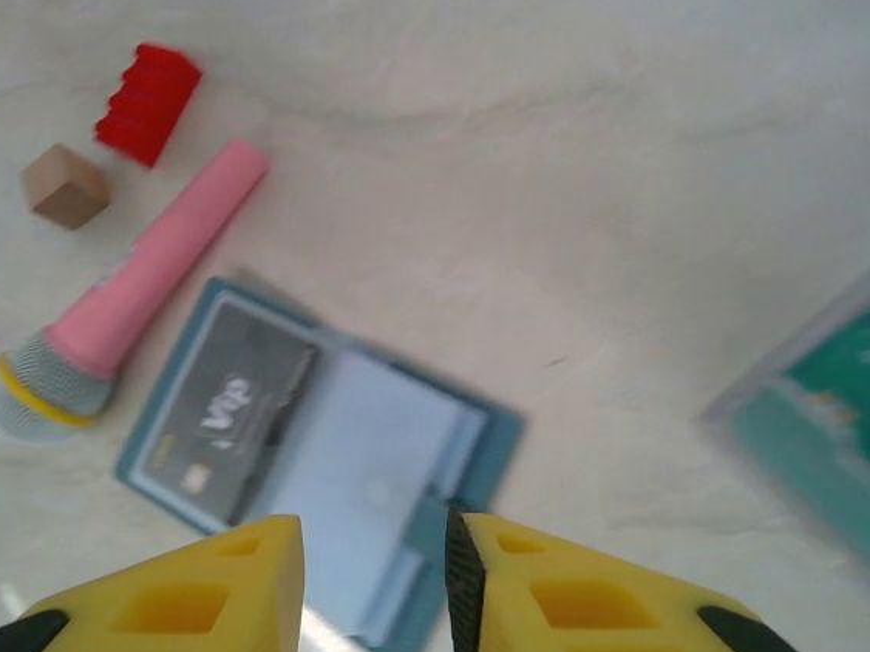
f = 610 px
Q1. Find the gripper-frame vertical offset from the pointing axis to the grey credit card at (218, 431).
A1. Down: 0.089 m

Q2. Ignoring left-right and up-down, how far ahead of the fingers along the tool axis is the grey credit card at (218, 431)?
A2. 0.146 m

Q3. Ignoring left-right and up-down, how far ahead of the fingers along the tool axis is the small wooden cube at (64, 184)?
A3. 0.250 m

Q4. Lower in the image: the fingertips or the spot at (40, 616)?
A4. The spot at (40, 616)

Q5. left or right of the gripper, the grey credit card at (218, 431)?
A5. Left

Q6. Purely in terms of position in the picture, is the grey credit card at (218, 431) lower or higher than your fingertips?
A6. Higher

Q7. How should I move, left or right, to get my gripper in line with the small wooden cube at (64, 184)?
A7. Left

